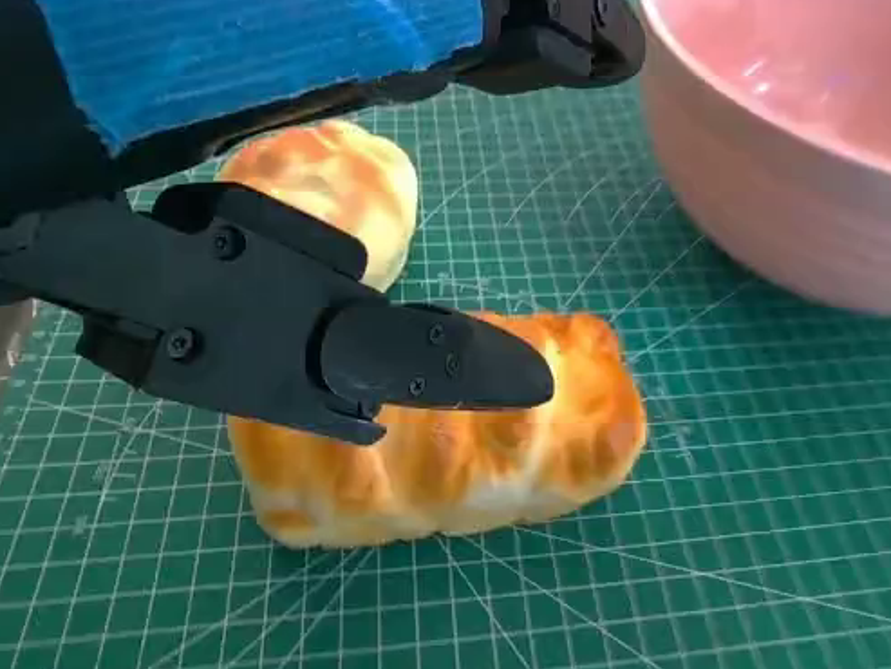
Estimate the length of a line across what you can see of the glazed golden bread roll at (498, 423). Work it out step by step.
Real span ≈ 10.3 cm
Endpoints: (260, 519), (627, 372)
Span in the image = √((627 - 260)² + (519 - 372)²) = 395 px
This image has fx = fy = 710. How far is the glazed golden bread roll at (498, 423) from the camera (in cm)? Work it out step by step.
Depth = focal length × real span / span in the image = 710 × 10.3 / 395 = 18.5 cm
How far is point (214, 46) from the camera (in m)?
0.057
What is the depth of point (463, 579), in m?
0.190
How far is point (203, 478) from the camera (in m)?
0.204
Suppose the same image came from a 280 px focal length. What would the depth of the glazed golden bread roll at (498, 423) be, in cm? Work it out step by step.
Depth = focal length × real span / span in the image = 280 × 10.3 / 395 = 7.3 cm
